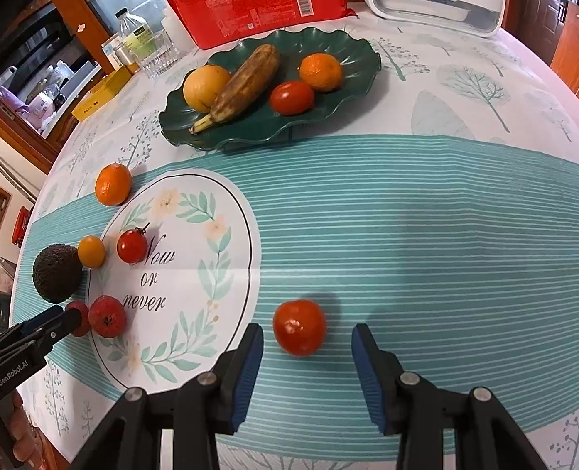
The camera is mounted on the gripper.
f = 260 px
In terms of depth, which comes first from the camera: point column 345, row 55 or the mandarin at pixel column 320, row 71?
mandarin at pixel column 320, row 71
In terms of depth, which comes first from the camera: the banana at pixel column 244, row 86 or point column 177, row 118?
banana at pixel column 244, row 86
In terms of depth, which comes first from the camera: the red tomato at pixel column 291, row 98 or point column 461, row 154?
point column 461, row 154
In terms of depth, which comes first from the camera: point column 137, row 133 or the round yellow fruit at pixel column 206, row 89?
round yellow fruit at pixel column 206, row 89
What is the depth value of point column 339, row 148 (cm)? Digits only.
18.8
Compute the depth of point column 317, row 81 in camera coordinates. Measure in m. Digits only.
0.196
